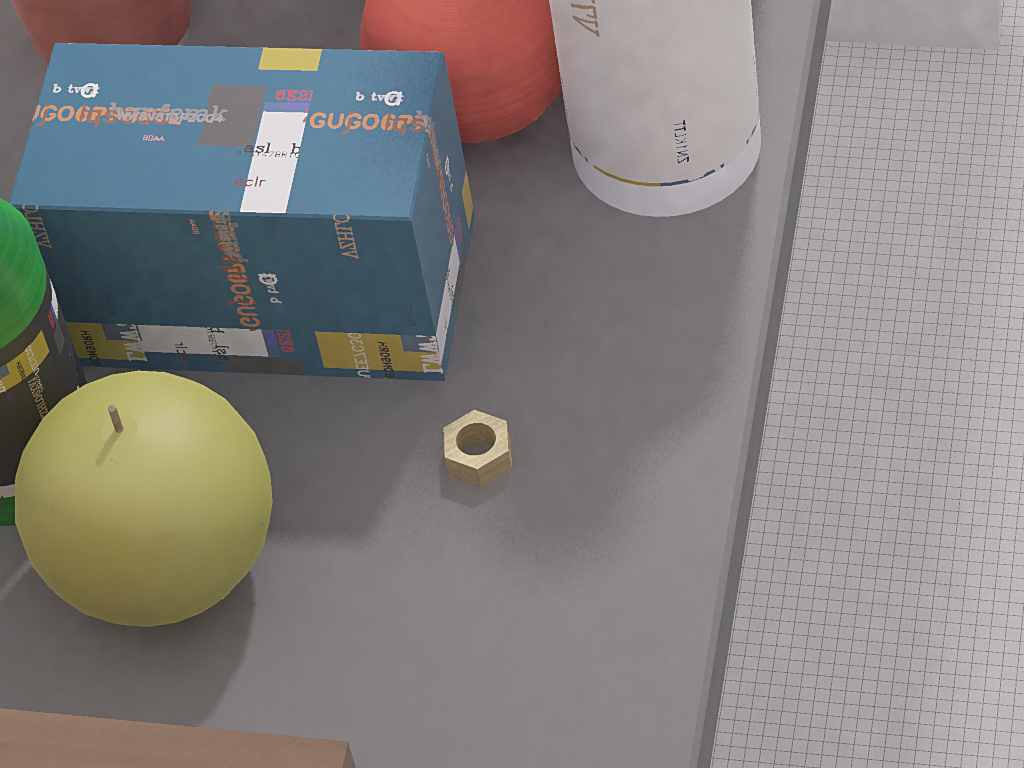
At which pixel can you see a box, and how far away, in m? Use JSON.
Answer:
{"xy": [251, 208], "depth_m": 0.971}

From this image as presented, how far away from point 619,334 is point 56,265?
0.175 meters

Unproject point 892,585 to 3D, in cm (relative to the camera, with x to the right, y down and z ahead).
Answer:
(20.6, 10.9, 179.4)

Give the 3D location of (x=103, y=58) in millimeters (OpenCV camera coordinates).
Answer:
(-125, -100, 1014)

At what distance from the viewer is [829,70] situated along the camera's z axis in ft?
6.635

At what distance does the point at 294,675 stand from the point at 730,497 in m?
0.140

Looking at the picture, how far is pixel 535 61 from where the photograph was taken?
1.042 meters

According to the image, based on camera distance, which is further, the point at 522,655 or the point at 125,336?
the point at 125,336

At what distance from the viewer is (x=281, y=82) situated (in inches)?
39.35

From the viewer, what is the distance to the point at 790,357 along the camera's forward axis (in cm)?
189.4

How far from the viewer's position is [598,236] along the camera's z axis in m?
1.053

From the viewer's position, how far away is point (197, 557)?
93.9cm

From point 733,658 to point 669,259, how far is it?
0.760 m

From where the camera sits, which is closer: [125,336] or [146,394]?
[146,394]

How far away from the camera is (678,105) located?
3.324 ft

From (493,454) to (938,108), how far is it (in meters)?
1.052

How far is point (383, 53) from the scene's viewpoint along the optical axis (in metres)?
1.002
